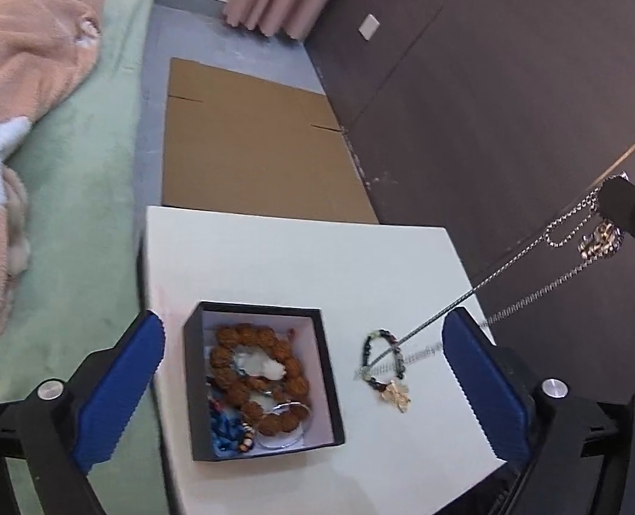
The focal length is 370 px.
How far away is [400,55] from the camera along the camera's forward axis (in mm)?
1132

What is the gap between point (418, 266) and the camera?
502 millimetres

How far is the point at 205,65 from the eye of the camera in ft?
4.057

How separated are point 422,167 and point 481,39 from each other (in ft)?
1.435

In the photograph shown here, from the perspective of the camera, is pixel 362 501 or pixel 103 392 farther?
pixel 362 501

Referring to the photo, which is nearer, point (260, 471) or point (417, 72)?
point (260, 471)

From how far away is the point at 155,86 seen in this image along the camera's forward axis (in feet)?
3.443

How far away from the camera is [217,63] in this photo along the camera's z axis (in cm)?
128.3

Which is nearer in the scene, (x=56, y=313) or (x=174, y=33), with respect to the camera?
(x=56, y=313)

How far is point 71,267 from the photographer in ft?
0.895

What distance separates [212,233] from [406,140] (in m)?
0.923

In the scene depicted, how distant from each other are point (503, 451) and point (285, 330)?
0.261 m

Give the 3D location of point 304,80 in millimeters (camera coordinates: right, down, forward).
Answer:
(-53, -776, 1511)

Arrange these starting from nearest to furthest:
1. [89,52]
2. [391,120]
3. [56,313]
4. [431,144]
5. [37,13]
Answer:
[56,313] < [37,13] < [89,52] < [431,144] < [391,120]

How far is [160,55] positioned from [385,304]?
124.1 centimetres

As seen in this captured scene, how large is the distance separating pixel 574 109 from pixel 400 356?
28.10 inches

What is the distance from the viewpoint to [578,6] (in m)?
0.590

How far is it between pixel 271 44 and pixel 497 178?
126.4cm

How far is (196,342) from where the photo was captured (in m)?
0.257

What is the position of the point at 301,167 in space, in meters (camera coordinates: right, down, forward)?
(-0.052, -0.295, 1.197)

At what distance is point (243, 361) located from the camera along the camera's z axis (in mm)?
294

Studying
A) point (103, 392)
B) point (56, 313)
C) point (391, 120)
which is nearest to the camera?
point (103, 392)

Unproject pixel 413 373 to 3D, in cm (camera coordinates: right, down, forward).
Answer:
(11.0, 13.5, 40.6)
